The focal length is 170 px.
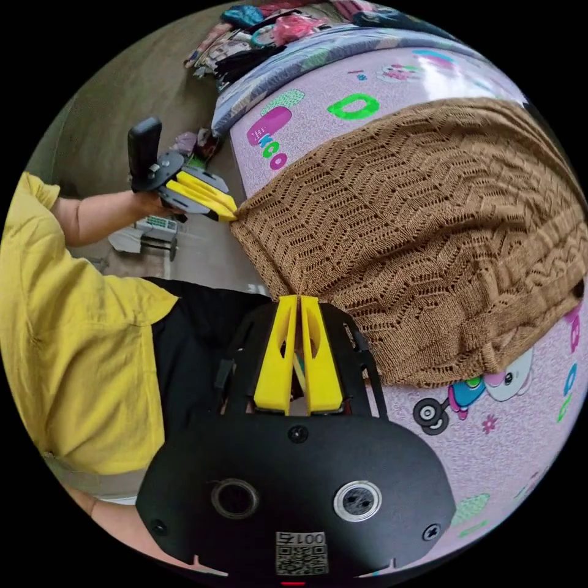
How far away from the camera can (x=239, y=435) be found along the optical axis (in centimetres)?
4.2

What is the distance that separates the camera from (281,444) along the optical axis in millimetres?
41
